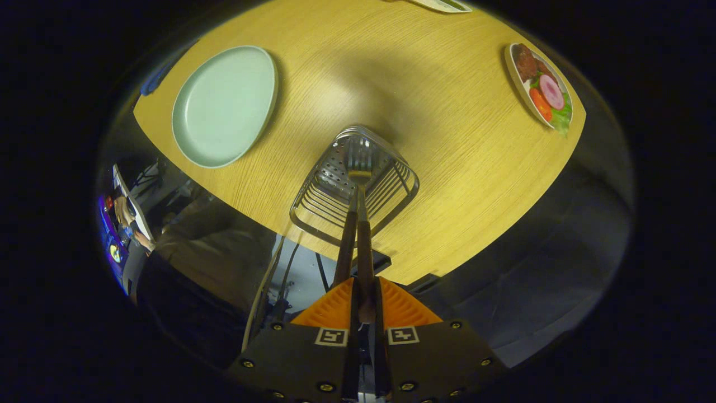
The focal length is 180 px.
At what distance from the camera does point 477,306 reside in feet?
1.386

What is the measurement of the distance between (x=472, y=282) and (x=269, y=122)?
56.0 cm

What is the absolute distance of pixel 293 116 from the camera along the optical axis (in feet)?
0.597

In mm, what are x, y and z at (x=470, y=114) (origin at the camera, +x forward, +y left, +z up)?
(172, -134, 136)

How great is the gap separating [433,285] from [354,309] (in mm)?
363

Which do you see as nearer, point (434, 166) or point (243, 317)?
point (434, 166)

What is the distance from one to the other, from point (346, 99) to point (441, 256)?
339mm

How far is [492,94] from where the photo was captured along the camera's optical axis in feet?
0.483

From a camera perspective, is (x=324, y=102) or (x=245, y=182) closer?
(x=324, y=102)

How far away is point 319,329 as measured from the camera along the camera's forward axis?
0.216ft

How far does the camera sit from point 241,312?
0.917ft

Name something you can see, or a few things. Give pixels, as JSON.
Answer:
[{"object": "wire cutlery holder", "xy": [312, 207]}]

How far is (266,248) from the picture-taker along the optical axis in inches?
20.22

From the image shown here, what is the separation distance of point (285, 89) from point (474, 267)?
507mm

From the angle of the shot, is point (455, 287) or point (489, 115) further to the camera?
point (455, 287)

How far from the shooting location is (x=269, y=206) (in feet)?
0.867

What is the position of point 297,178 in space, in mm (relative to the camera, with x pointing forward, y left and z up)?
(236, 90, 47)

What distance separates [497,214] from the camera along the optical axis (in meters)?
0.263
